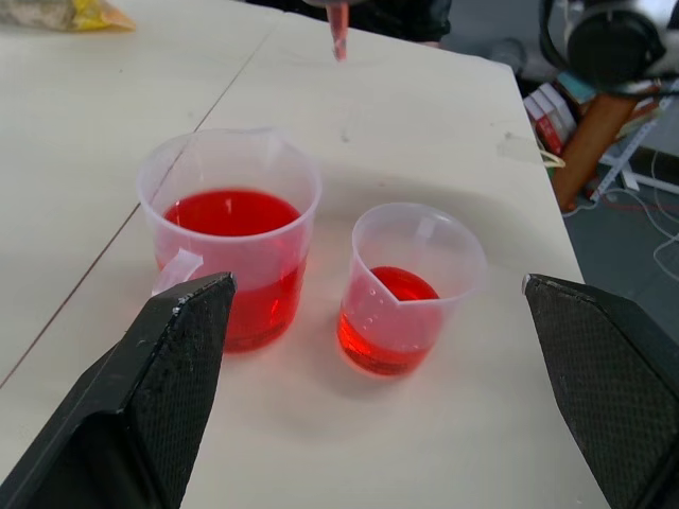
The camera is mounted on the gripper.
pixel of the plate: not in view
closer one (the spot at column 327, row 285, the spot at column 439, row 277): the spot at column 439, row 277
